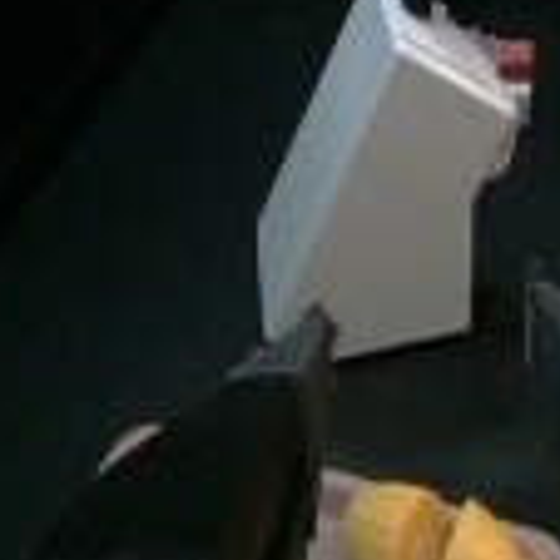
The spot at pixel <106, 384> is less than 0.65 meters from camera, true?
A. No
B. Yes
B.
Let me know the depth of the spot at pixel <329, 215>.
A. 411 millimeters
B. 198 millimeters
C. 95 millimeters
A.
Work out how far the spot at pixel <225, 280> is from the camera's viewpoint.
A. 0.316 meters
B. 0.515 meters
B.
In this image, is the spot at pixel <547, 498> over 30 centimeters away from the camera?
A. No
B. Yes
B.
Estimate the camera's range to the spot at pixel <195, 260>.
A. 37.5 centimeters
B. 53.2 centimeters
B.
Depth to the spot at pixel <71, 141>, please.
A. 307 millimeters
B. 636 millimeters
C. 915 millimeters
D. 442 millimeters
B.
